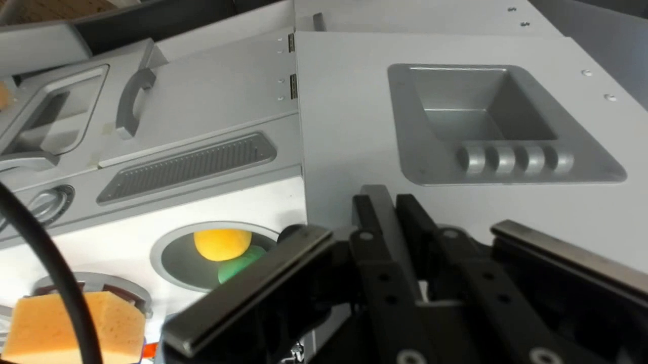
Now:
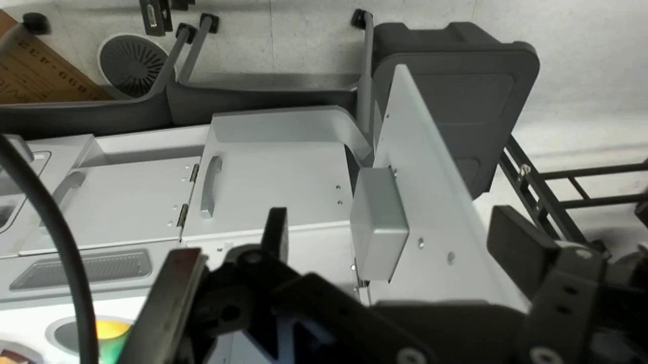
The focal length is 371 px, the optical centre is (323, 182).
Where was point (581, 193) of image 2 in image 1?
out of view
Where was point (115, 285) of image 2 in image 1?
[231, 176]
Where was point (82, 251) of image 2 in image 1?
[174, 148]
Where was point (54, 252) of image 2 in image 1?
[140, 156]
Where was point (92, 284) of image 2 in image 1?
[197, 181]
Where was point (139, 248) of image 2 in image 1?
[250, 131]
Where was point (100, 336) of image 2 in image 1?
[215, 259]
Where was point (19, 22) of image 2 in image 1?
out of view
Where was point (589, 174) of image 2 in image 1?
out of view
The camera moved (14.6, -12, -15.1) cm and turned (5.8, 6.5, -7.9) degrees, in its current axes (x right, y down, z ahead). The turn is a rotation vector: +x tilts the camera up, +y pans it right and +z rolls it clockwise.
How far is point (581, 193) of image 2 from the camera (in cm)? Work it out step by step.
Same point in image 1: out of view, so can't triangulate
Depth by eye ≈ 149.1 cm
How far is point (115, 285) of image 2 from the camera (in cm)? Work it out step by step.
Same point in image 1: (231, 176)
Lens distortion: small
With the camera's turn undone = (231, 176) rotated by (-5.8, -6.5, 7.9) degrees = (184, 198)
Parallax in y = 198 − 285 = -87 px
Pixels from centre = 198 − 182 = 16 px
Depth = (focal length × move down − pixels from centre × move ahead) / parallax = (371 × (-12) − 16 × (-15.1)) / (-87) = (-4452 − (-241.6)) / (-87) = -4210.4 / (-87) = 48.4 cm
